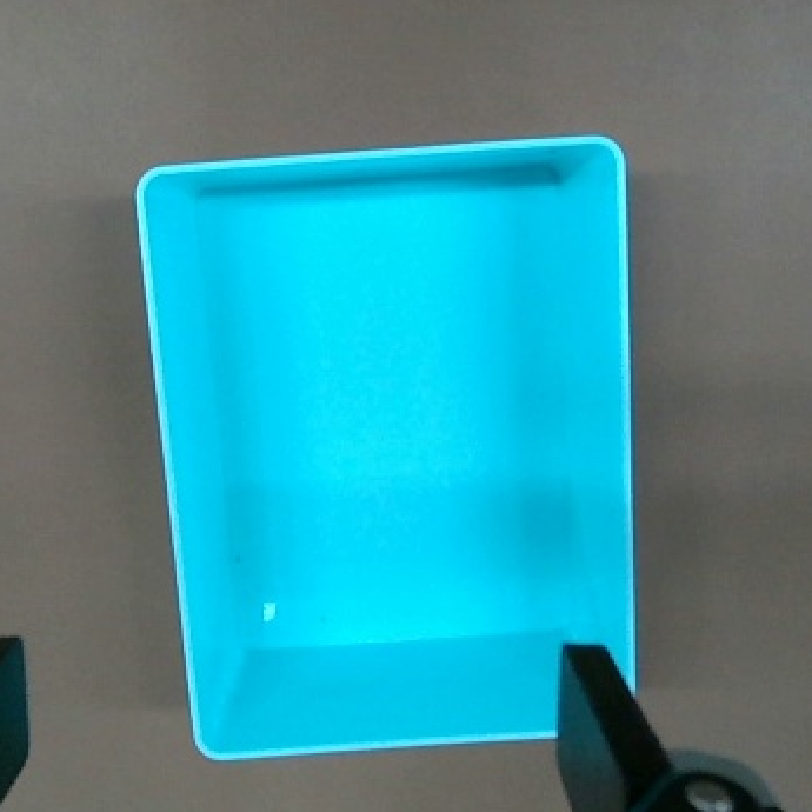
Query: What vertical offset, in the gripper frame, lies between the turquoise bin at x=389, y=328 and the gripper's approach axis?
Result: 1.5 cm up
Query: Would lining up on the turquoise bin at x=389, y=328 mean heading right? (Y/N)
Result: Y
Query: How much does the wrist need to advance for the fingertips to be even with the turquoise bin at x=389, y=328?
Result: Approximately 39.8 cm
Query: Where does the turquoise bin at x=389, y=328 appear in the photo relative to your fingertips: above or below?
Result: Above
